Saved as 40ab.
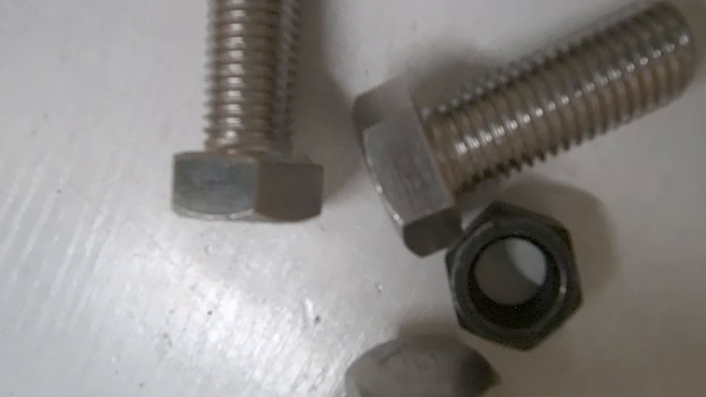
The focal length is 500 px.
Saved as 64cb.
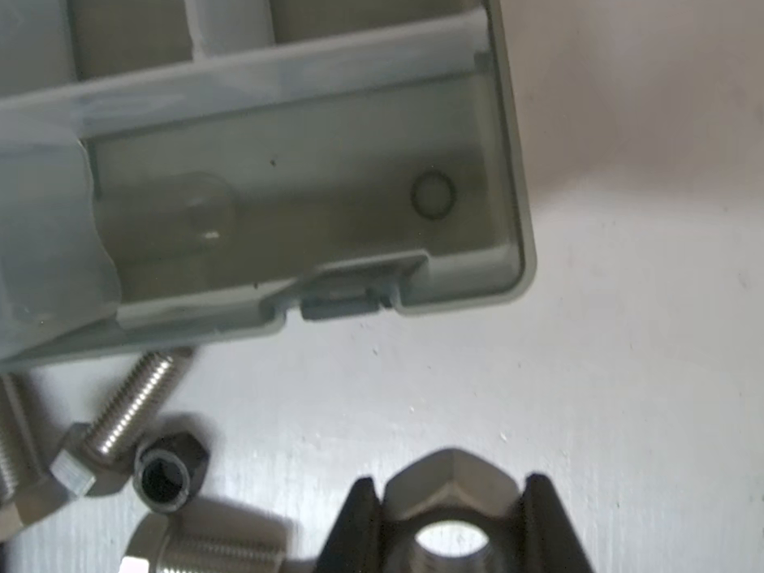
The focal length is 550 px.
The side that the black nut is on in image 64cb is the left.
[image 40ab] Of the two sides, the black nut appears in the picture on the right.
